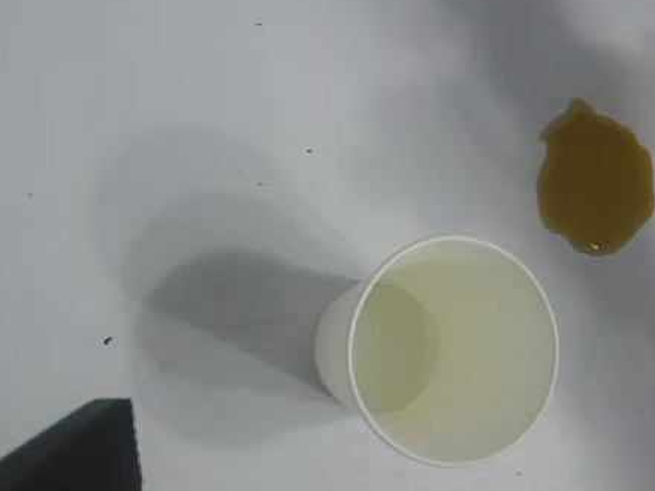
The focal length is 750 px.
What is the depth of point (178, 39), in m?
0.284
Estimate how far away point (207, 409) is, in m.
0.278
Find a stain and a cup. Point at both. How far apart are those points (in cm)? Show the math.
Stain: at (595, 177), depth ≈ 34.6 cm
Cup: at (440, 348), depth ≈ 31.1 cm
Difference in the image plane ≈ 10.5 cm
Depth difference = 34.6 − 31.1 = 3.5 cm
Total distance = √(difference in the image plane² + depth difference²) = √(10.5² + 3.5²) = 11.1 cm
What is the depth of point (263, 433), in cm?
28.5
